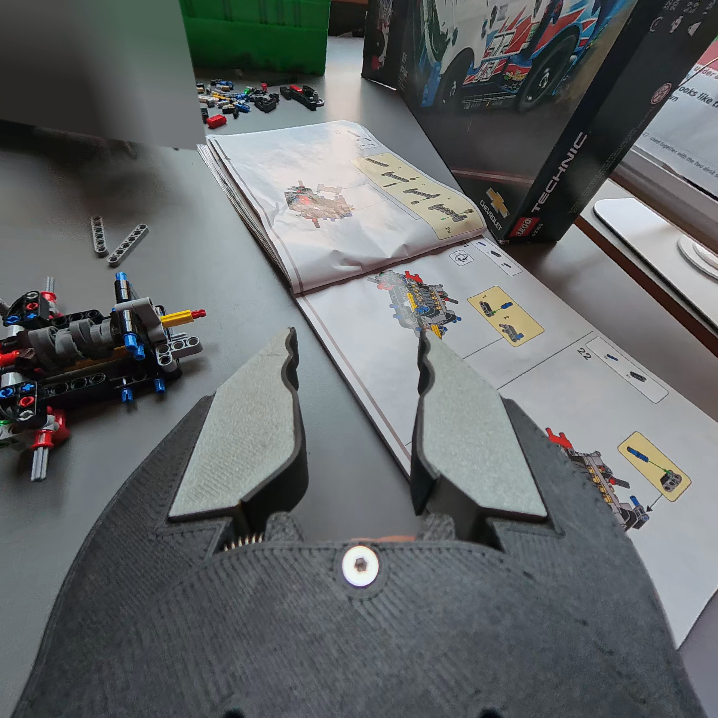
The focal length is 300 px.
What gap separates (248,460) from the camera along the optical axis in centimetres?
7.2

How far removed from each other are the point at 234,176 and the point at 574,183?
11.50 inches

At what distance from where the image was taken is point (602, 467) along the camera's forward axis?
6.87 inches

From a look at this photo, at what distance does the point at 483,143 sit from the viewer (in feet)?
0.971

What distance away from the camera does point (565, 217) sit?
0.272 meters

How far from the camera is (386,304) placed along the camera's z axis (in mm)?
226

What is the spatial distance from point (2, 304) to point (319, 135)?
34.8 cm

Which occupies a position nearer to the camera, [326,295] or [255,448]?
[255,448]

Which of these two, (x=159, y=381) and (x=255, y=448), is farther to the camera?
(x=159, y=381)

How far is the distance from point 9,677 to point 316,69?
67.9 centimetres

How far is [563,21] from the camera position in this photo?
0.205 meters

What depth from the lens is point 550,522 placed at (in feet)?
0.198

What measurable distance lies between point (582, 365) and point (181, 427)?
0.805ft

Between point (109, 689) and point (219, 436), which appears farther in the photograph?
point (219, 436)

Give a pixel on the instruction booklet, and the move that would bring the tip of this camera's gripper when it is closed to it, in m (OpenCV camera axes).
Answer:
[350, 217], offset (-0.007, -0.114, 0.119)

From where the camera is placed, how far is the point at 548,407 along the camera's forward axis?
0.631ft

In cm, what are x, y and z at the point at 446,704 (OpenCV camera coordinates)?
(1.1, 4.3, 3.7)

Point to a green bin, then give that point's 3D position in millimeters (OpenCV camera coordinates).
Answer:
(257,34), at (-144, -459, 427)

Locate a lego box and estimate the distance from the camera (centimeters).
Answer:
[524,109], 24.4 centimeters

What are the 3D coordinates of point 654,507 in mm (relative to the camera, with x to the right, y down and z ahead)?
(162, 81, 165)
